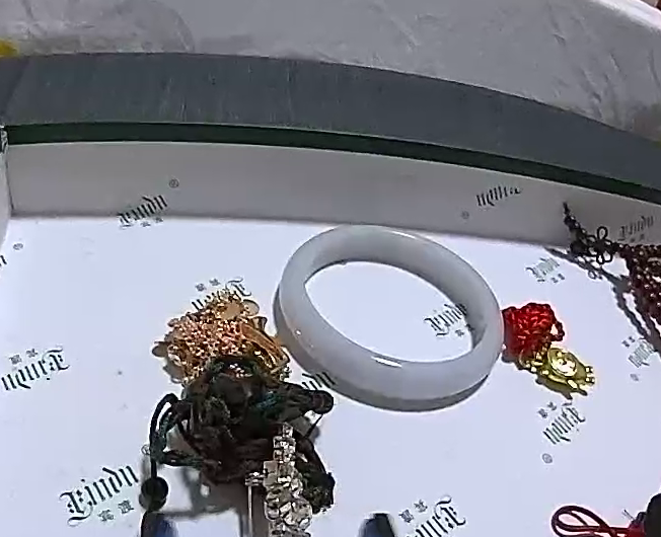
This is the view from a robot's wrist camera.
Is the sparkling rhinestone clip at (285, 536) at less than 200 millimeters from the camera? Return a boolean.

True

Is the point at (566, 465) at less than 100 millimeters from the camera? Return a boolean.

False

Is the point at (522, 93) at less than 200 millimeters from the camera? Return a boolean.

False

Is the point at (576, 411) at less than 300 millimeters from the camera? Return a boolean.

True

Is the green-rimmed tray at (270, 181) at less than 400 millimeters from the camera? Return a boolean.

True

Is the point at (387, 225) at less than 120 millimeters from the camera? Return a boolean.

False

